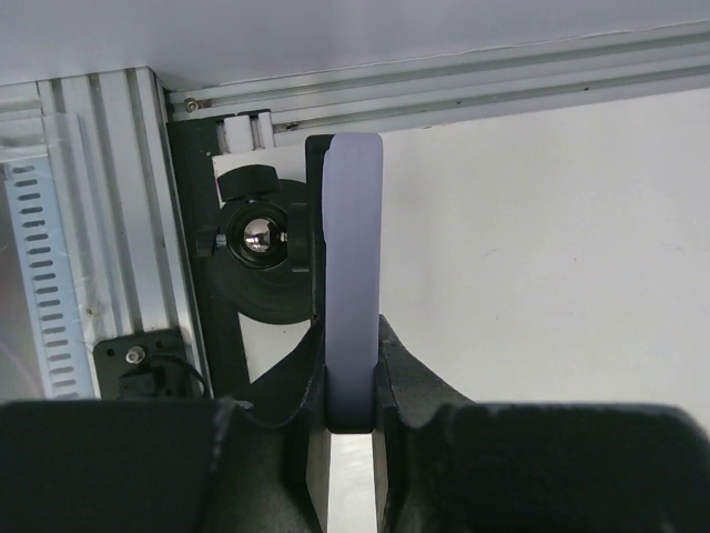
Q: depth from camera for the aluminium frame rail located at (x=445, y=82)
A: 38.9 centimeters.
Q: So which is further, the spot at pixel (x=436, y=335) or the phone stand located at (x=257, y=259)?
A: The spot at pixel (x=436, y=335).
Q: Please estimate how far the aluminium frame rail located at (x=445, y=82) lies from the spot at pixel (x=604, y=374).
A: 29.5 centimeters.
Q: Please tell me the depth of the spot at pixel (x=449, y=323) as seen from the camera.
A: 37.5 centimeters.
Q: The spot at pixel (x=493, y=288) — depth?
A: 37.6 centimeters.
